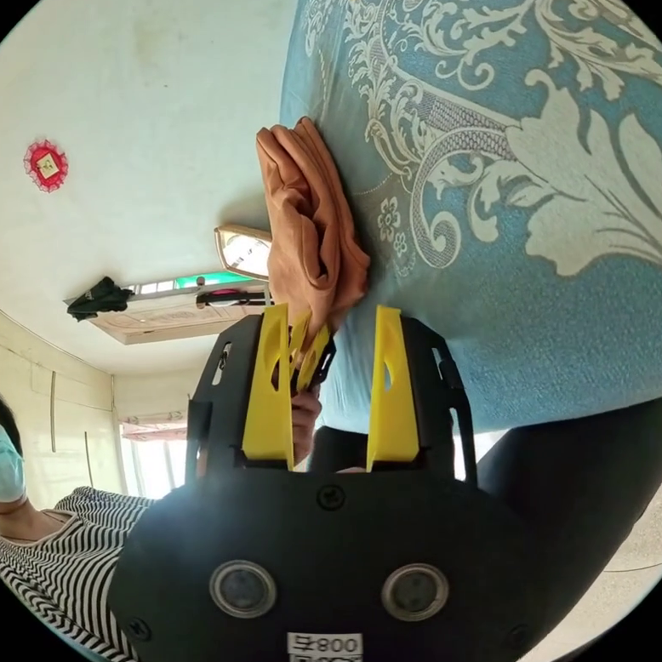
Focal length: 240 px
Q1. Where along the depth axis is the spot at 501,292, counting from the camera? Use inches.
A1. approximately 3.3 inches

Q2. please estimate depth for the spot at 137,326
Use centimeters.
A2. approximately 182.8 centimeters

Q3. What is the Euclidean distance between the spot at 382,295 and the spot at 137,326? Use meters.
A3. approximately 2.489 meters

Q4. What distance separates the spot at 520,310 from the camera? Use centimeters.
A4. approximately 7.7 centimeters

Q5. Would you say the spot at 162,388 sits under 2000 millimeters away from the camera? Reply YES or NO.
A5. NO

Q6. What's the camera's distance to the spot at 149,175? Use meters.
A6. approximately 0.666 meters

